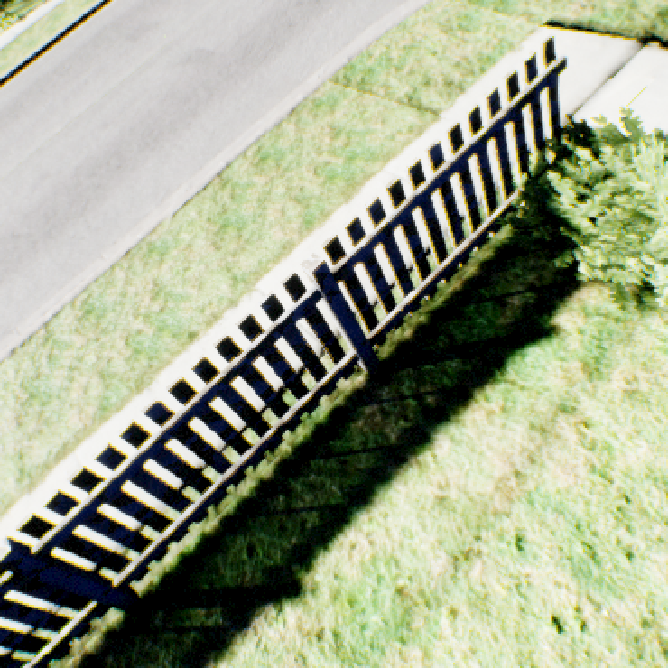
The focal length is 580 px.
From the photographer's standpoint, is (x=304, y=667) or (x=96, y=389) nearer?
(x=304, y=667)

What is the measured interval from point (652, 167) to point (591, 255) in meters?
0.67

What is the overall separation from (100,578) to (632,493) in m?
3.42

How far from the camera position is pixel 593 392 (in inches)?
157

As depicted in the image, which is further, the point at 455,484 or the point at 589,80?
the point at 589,80

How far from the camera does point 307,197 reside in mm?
5985

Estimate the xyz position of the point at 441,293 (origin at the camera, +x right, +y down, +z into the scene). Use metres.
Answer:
(0.86, -0.35, 4.83)

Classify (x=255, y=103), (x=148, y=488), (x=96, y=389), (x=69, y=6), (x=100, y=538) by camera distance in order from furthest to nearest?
(x=69, y=6) → (x=255, y=103) → (x=96, y=389) → (x=100, y=538) → (x=148, y=488)

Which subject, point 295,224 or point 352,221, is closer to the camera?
point 352,221

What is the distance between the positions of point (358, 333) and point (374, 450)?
2.81 ft

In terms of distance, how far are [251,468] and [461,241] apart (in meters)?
2.42

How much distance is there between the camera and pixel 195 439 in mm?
3850

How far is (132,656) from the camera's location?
3.99 metres

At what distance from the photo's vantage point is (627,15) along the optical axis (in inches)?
230

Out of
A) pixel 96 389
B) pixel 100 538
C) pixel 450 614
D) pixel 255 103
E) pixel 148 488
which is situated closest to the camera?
pixel 450 614

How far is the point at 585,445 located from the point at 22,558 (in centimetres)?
348

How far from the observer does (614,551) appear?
3445 millimetres

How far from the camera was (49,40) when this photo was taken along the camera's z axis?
12.5m

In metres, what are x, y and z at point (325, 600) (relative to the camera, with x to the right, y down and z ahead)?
(-0.07, 1.70, 3.79)

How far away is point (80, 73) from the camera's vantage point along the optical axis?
35.5 feet

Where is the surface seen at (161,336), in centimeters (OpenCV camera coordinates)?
(-172, 2, 556)

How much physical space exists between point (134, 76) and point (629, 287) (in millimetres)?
8872

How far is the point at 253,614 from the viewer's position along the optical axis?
3.89m
